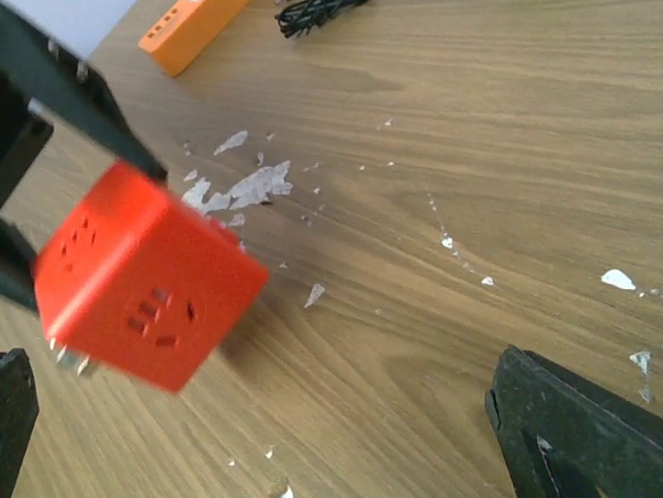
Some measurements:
Input: Does the red socket block at (x=145, y=283) have a width below 5 inches? Yes or no?
Output: Yes
Input: Which side of the image should the red socket block at (x=145, y=283) move toward to become horizontally centred?
Output: Right
